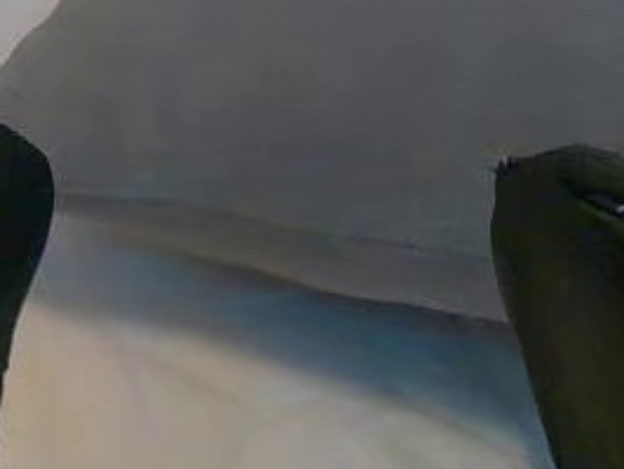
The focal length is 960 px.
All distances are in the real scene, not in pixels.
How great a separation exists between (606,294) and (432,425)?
0.188 meters

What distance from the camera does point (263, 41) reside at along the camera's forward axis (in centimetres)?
20.9

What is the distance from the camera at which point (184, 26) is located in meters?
0.217

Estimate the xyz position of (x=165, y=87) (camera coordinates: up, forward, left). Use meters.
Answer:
(0.034, 0.218, 0.034)

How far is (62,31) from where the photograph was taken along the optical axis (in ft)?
0.759

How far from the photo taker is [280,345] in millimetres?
274

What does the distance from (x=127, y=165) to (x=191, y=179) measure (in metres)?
0.017

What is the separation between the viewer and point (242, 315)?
0.280 metres

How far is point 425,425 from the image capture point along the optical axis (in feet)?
0.863

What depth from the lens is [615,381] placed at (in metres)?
0.081

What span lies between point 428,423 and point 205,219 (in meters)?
0.084

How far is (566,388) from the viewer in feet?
0.298

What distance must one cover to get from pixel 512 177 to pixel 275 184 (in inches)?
4.60

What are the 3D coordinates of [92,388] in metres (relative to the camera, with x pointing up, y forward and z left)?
(-0.042, 0.265, 0.061)

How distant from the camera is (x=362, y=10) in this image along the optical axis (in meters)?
0.202

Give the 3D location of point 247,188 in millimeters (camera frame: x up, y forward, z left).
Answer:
(10, 217, 15)

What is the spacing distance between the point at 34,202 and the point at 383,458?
177 mm
